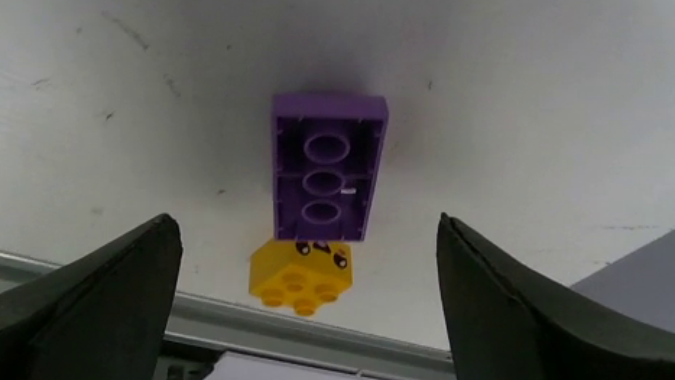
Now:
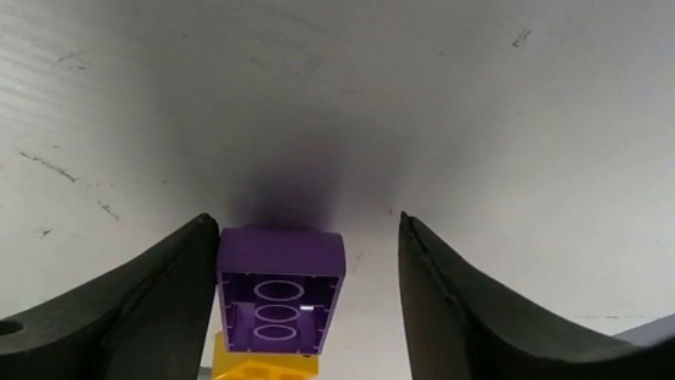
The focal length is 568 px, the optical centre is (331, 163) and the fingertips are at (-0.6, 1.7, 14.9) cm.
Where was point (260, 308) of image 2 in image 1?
[309, 175]
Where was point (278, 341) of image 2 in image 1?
[322, 226]
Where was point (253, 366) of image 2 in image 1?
[292, 271]
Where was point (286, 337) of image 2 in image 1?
[331, 219]
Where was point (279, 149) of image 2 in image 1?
[336, 4]
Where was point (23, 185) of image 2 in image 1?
[98, 55]
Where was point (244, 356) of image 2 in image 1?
[289, 250]
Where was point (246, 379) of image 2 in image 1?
[284, 288]
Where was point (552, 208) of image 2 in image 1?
[576, 82]
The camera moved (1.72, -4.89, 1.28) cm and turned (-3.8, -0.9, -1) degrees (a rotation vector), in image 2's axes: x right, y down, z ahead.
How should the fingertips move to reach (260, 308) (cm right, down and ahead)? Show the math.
Same point in image 1: (309, 175)
Lens distortion: small
With the camera's turn undone = (309, 175) rotated by (3.8, 0.9, 1) degrees = (318, 137)
Parallax in y = 137 - 308 = -171 px
Pixels from centre = 137 - 163 = -26 px
Depth = (focal length * move down - pixels from centre * move ahead) / parallax = (568 * (-4.89) - (-26) * 1.28) / (-171) = (-2777.52 - (-33.28)) / (-171) = -2744.24 / (-171) = 16.0 cm
Right of the camera = (x - centre x) * depth / focal length = (260 - 331) * 16.0 / 568 = -2.0 cm
Down from the camera = (y - centre y) * depth / focal length = (308 - 163) * 16.0 / 568 = 4.1 cm
Offset = (right, down, depth) - fingertips = (-2.0, 4.1, 16.0) - (-0.6, 1.7, 14.9) = (-1.4, 2.4, 1.1) cm
If I closed now, would that point be between the fingertips? no
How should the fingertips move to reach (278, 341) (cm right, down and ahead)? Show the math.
Same point in image 1: (322, 226)
Lens distortion: small
With the camera's turn undone = (322, 226) rotated by (3.8, 0.9, 1) degrees = (330, 188)
Parallax in y = 188 - 341 = -153 px
Pixels from centre = 188 - 163 = 25 px
Depth = (focal length * move down - pixels from centre * move ahead) / parallax = (568 * (-4.89) - 25 * 1.28) / (-153) = (-2777.52 - 32) / (-153) = -2809.52 / (-153) = 18.4 cm
Right of the camera = (x - centre x) * depth / focal length = (278 - 331) * 18.4 / 568 = -1.7 cm
Down from the camera = (y - centre y) * depth / focal length = (341 - 163) * 18.4 / 568 = 5.8 cm
Offset = (right, down, depth) - fingertips = (-1.7, 5.8, 18.4) - (-0.6, 1.7, 14.9) = (-1.1, 4.1, 3.5) cm
If I closed now, would that point be between the fingertips? no
